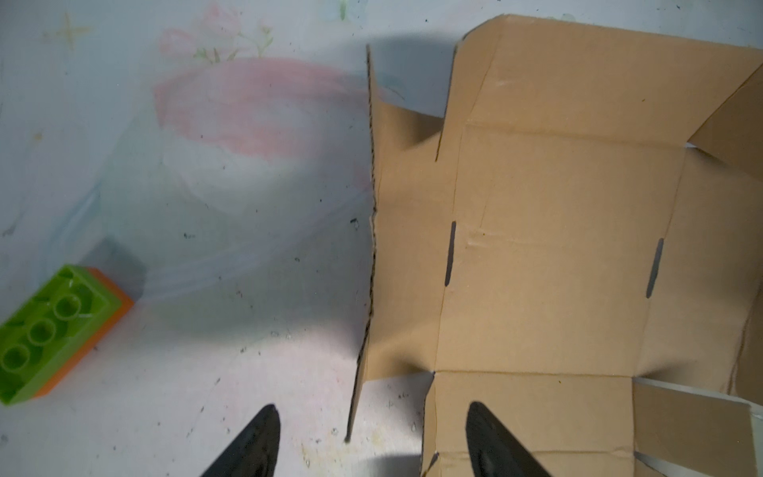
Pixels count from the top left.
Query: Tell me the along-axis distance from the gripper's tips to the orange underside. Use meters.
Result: 0.083
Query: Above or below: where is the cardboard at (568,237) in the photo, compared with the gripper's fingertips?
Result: above
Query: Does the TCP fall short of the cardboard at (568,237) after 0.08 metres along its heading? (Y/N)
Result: Y
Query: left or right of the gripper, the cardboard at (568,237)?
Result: right
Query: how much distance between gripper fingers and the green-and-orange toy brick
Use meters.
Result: 0.180
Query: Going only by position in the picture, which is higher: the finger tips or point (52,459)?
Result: the finger tips
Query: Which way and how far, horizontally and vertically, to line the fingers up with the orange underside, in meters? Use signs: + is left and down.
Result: (+0.165, -0.008)
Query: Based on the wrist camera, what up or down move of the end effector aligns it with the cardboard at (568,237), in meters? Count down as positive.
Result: -0.017
